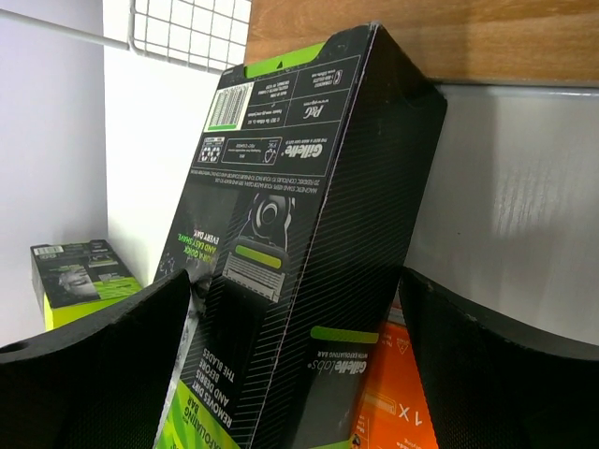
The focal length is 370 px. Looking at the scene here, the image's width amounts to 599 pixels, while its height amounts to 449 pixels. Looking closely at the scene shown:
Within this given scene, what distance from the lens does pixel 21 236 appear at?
52.8 cm

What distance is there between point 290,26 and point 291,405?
0.185 metres

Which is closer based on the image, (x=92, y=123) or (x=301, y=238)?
(x=301, y=238)

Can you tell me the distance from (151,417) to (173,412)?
0.029 meters

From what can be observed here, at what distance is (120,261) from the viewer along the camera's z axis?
0.502 meters

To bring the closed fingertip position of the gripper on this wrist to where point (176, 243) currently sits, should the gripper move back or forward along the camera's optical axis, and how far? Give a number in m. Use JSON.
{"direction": "forward", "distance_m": 0.020}

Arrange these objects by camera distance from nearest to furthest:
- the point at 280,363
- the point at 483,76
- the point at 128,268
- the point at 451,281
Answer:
the point at 280,363, the point at 483,76, the point at 451,281, the point at 128,268

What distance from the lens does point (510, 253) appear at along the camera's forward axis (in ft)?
0.441

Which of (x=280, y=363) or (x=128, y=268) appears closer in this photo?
(x=280, y=363)

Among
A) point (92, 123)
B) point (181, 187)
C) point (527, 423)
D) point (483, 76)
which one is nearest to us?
point (527, 423)

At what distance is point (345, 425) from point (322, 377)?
0.027 meters

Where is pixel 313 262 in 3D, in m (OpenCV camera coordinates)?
(0.004, 0.011, 0.109)

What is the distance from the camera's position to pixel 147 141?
405 millimetres

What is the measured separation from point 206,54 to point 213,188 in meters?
0.182

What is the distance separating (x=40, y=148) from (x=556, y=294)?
2.048 feet

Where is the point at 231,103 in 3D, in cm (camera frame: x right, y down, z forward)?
(-3.0, -5.5, 16.6)

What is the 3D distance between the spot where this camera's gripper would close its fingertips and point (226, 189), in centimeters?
4.4

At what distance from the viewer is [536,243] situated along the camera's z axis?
128mm

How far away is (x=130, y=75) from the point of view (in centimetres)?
43.3

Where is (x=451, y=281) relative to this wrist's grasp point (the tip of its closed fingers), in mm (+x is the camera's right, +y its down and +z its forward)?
(66, 3, 3)

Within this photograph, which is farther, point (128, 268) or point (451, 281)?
point (128, 268)

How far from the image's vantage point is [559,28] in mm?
110

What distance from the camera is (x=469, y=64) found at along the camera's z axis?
0.428 feet

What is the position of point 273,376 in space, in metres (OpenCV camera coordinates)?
(-0.007, 0.044, 0.106)

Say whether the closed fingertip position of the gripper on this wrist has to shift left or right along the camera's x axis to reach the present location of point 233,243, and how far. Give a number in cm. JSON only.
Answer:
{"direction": "left", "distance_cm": 2.2}

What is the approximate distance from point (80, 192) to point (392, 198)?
0.576 metres

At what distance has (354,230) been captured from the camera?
0.119m
